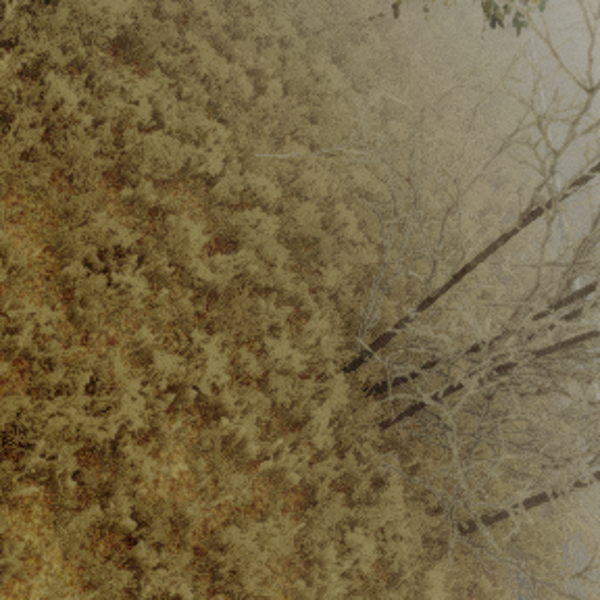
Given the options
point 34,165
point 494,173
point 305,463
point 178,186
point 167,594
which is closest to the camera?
point 167,594

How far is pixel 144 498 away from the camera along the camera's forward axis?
6551 millimetres

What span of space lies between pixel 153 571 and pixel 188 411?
1.57 metres

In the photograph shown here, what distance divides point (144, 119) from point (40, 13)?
171 cm

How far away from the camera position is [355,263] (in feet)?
32.4

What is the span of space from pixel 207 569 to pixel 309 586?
1298 mm

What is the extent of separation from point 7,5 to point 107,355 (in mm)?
3833

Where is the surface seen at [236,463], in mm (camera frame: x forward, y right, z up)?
(7252, -603, -1530)

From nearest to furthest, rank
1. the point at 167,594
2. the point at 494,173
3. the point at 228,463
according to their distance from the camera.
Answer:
the point at 167,594 < the point at 228,463 < the point at 494,173

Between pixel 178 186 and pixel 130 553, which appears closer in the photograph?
pixel 130 553

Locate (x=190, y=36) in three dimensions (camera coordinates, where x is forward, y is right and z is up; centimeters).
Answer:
(892, -154, 372)

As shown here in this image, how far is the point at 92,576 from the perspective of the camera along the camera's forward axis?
19.3 feet

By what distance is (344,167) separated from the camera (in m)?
10.6

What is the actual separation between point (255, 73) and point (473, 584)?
312 inches

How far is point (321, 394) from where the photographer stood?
842 centimetres

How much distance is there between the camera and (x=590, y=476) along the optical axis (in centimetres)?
729

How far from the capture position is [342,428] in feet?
27.5

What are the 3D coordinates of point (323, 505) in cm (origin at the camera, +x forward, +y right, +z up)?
(773, 29, -206)

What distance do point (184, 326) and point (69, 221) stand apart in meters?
1.65

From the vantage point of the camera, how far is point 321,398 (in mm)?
8634

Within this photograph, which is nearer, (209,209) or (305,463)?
(305,463)

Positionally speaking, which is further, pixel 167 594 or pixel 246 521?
pixel 246 521

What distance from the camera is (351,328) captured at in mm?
9528
